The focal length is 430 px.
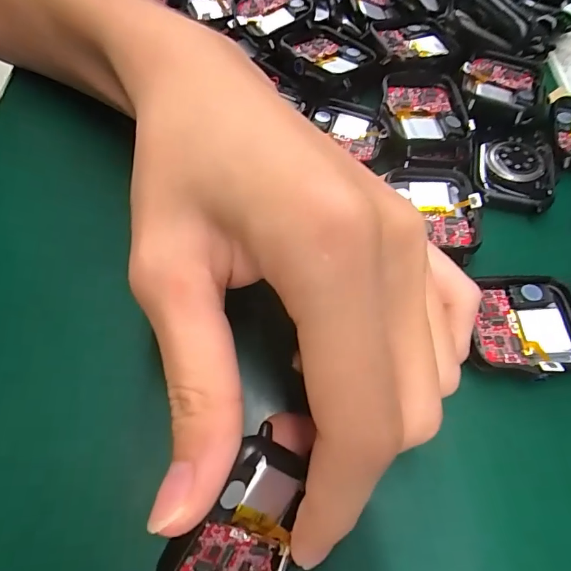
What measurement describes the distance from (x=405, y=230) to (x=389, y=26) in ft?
0.570

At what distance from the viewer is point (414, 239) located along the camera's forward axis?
109 millimetres

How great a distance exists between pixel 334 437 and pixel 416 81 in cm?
17.8

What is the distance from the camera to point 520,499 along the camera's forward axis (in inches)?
18.13

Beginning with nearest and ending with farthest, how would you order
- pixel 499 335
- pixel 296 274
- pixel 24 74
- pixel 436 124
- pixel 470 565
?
pixel 296 274 → pixel 499 335 → pixel 436 124 → pixel 24 74 → pixel 470 565

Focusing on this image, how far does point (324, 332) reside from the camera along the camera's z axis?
0.303 feet

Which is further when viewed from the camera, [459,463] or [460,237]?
[459,463]

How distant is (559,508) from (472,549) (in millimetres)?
100

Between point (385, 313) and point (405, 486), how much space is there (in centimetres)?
45.7

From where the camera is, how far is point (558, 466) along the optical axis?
1.494ft

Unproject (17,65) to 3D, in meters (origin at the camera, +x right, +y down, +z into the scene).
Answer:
(-0.141, -0.116, 0.224)

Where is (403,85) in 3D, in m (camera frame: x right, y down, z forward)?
(0.056, -0.095, 0.202)

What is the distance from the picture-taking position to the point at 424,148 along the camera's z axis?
0.188m

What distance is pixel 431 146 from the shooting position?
7.41 inches

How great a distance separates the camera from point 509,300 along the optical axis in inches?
6.35

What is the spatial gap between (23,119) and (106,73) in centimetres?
7.7

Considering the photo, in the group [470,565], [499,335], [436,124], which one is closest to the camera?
[499,335]

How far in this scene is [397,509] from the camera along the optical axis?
1.576 ft

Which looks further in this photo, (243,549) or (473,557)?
(473,557)

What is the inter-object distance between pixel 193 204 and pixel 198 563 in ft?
0.296

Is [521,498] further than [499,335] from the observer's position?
Yes

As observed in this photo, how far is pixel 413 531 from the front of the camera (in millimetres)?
471

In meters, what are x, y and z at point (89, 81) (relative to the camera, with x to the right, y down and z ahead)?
(-0.081, -0.085, 0.177)
